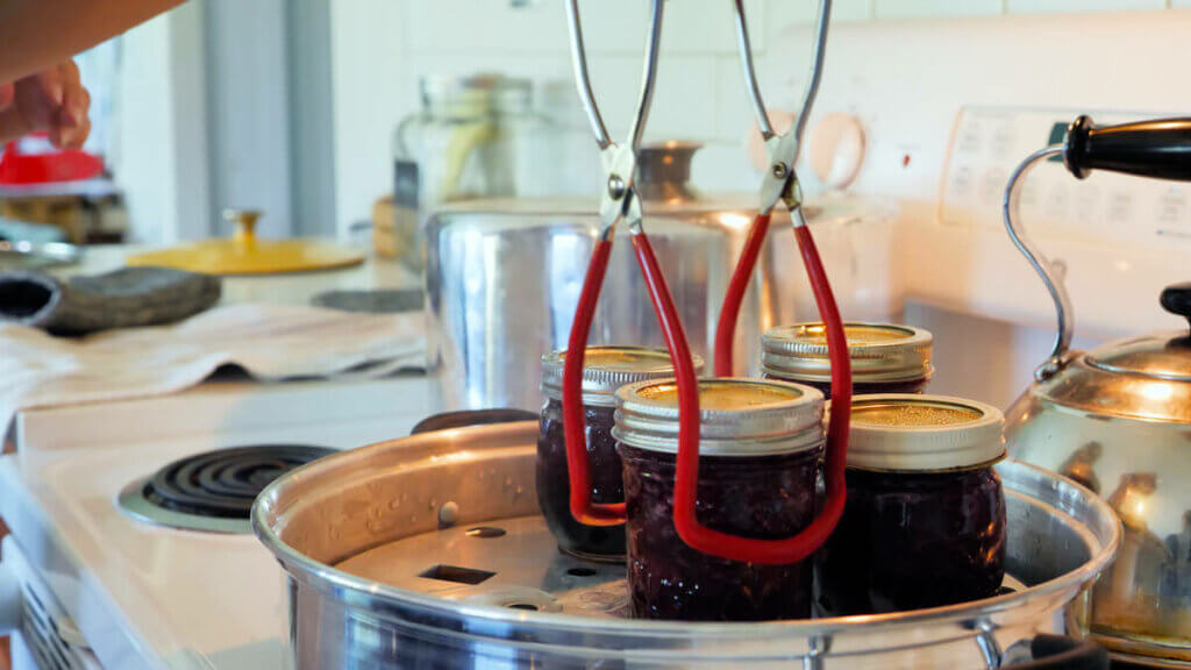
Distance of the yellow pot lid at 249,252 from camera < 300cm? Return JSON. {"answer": true}
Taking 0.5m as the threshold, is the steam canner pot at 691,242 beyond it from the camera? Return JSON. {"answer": true}
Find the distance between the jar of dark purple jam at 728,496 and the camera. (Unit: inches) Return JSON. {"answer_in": 26.6}
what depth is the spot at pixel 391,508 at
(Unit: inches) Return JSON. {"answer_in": 32.9}
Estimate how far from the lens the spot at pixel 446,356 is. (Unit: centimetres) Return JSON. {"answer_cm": 114.8}
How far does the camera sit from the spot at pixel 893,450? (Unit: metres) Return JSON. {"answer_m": 0.692}
